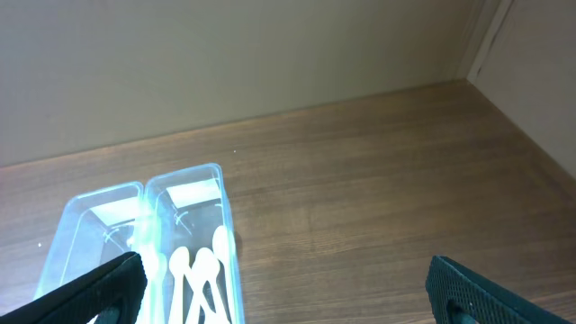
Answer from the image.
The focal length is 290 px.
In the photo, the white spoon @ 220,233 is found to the left of the gripper.
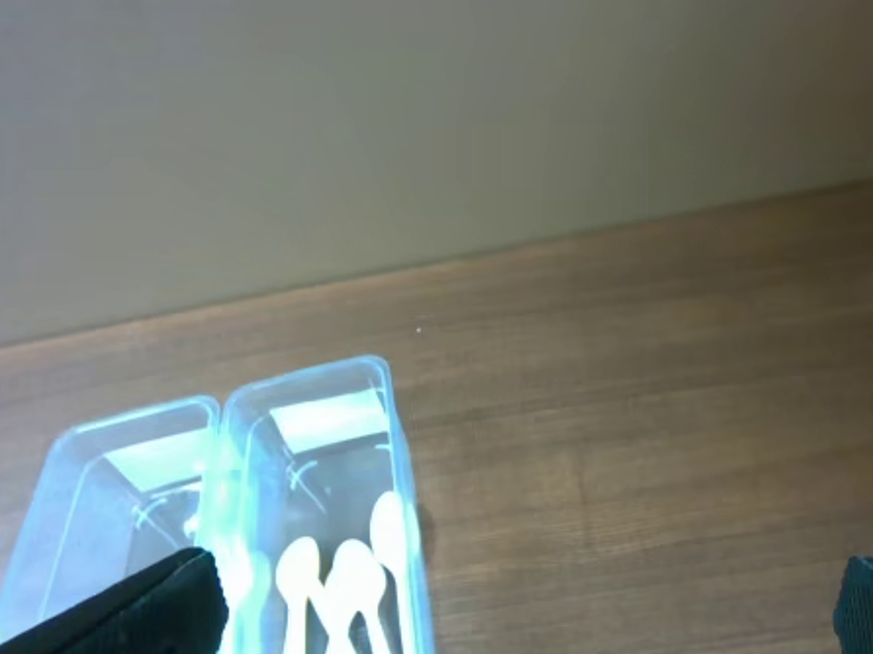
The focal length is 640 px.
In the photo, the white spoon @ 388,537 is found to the left of the gripper.
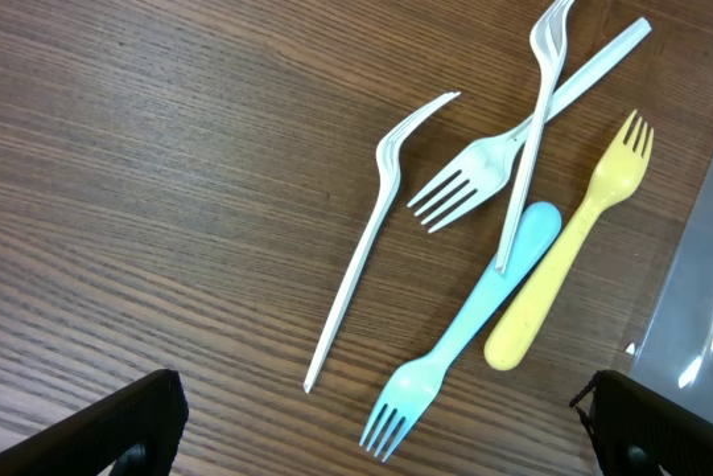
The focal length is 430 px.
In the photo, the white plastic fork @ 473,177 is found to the right of the gripper.
